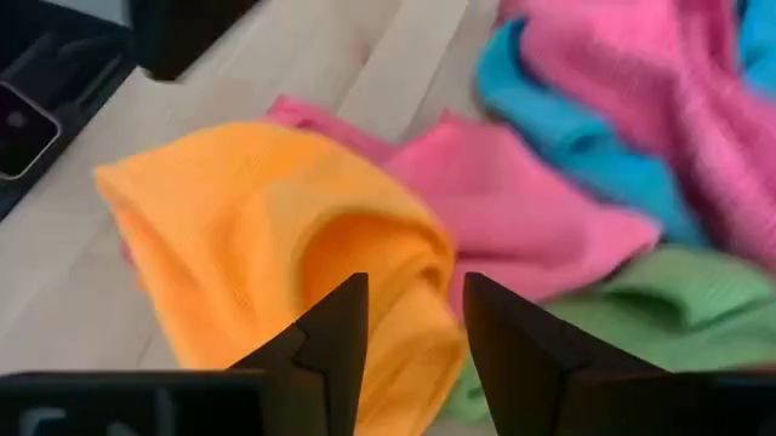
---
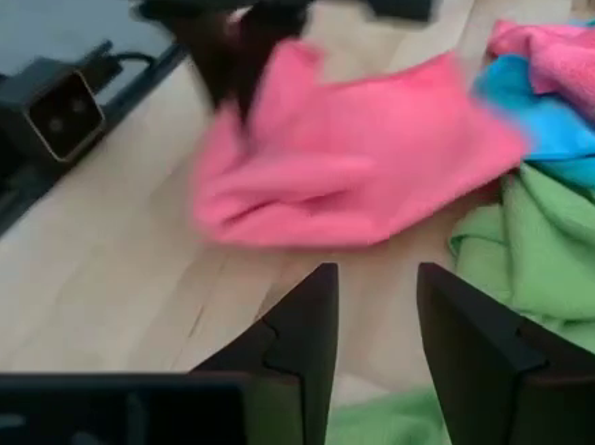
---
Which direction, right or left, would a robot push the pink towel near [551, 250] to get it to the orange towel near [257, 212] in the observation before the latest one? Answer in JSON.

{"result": "left"}

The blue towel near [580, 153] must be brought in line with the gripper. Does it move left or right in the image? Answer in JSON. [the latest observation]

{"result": "left"}

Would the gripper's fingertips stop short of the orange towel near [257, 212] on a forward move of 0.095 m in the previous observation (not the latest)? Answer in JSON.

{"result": false}

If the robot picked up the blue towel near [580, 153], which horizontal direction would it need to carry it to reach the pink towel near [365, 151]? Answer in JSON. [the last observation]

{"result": "left"}

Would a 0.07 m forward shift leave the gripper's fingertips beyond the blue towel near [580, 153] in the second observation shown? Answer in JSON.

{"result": false}

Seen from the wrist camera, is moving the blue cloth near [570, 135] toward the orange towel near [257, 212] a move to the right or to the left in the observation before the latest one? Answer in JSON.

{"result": "left"}

